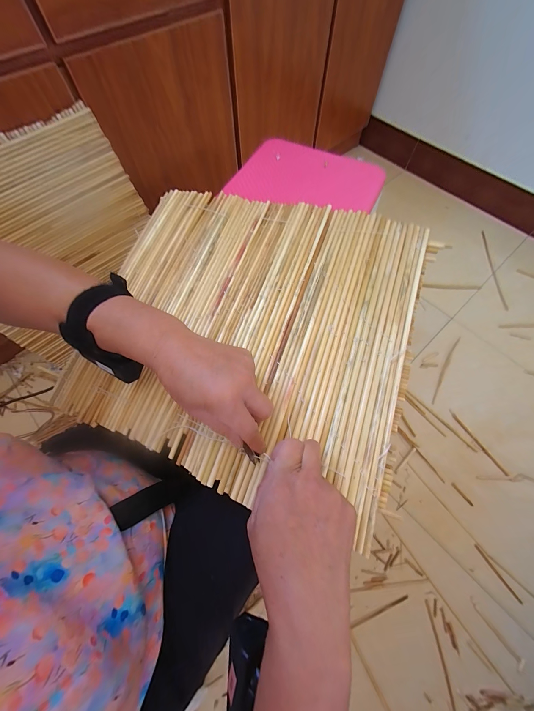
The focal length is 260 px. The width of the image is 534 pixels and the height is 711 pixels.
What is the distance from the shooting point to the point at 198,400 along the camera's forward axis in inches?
8.80

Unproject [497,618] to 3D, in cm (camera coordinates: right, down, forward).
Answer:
(49.5, 56.5, 56.0)

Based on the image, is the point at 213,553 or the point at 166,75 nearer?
the point at 213,553

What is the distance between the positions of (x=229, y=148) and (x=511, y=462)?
1190mm

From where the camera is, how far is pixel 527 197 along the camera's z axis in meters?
0.990

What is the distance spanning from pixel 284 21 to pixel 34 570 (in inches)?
48.45

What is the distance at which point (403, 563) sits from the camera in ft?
1.960

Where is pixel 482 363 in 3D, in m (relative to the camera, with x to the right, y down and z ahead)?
(0.668, 0.026, 0.809)

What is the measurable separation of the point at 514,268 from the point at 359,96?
903 mm

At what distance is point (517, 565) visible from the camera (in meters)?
0.593

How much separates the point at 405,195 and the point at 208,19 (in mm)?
954

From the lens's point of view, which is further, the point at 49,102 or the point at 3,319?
the point at 49,102

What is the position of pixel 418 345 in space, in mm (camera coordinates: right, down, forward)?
(476, -31, 819)

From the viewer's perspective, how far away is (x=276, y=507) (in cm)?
19.2

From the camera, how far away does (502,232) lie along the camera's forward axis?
102.7cm

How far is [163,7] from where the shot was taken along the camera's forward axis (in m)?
0.473

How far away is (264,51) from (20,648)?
1245 millimetres

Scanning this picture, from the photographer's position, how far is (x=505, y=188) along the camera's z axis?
102.2 centimetres

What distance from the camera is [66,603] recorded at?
0.205 meters

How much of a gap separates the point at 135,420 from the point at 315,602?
252 millimetres

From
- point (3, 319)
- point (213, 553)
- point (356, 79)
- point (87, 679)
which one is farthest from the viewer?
point (356, 79)

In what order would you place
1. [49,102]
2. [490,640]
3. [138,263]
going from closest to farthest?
[138,263], [49,102], [490,640]

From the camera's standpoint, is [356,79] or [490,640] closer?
[490,640]
